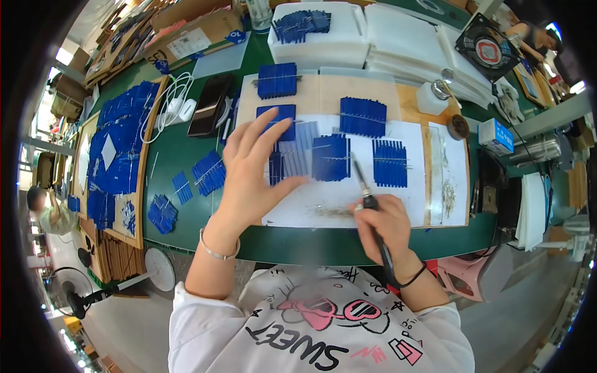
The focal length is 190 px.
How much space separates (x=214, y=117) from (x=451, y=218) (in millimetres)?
523

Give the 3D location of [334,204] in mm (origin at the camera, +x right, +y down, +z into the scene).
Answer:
(40, 24, 316)

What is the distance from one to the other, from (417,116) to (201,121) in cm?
50.2

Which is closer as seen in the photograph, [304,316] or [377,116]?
[304,316]

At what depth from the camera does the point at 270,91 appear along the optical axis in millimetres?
315

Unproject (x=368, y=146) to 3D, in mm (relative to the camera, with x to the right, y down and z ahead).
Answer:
(101, -74, 318)

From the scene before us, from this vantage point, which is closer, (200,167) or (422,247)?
(422,247)

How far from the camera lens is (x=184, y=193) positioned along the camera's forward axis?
35.9 cm

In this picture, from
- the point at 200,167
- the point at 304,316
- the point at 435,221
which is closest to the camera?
the point at 304,316

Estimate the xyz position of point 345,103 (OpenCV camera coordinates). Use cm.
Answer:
(6.3, -15.4, 31.7)

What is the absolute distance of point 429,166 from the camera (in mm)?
316

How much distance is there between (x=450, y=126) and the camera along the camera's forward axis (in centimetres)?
30.7

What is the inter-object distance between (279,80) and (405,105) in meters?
0.254

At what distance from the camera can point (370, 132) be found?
31.4cm

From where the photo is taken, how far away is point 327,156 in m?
0.319

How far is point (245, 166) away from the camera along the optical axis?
21.3 cm

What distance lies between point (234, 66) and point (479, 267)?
1360 millimetres

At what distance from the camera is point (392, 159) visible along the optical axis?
1.040ft

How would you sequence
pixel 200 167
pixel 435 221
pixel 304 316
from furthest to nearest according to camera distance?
pixel 200 167, pixel 435 221, pixel 304 316

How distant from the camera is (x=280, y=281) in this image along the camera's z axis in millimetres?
329

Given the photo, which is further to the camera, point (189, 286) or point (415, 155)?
point (415, 155)

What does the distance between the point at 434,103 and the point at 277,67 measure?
0.306 meters

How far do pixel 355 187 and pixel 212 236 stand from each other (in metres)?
0.233
